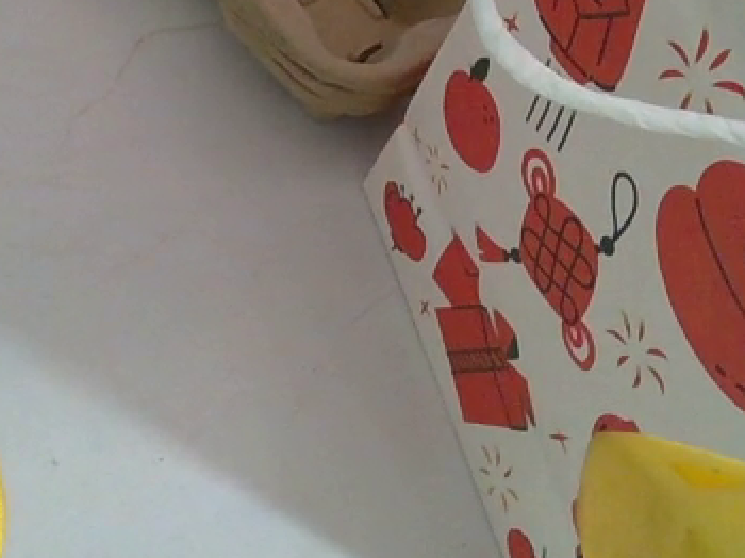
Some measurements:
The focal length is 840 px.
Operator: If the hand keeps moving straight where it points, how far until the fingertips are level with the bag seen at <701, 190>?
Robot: Approx. 0.10 m
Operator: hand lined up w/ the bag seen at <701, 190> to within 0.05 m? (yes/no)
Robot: No
